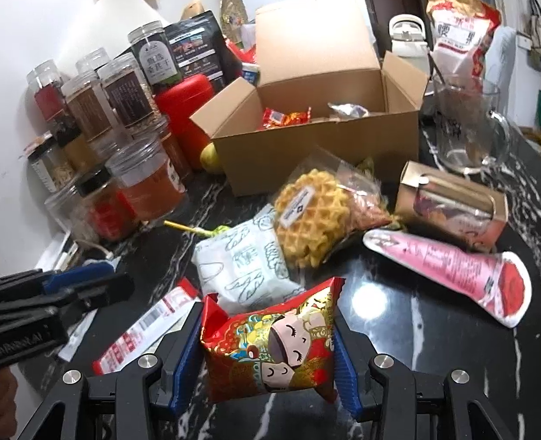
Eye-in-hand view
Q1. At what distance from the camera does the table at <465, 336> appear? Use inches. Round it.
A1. ~6 in.

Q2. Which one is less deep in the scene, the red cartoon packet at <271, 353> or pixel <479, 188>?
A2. The red cartoon packet at <271, 353>.

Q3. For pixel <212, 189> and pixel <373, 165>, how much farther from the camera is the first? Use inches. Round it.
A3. ~5 in.

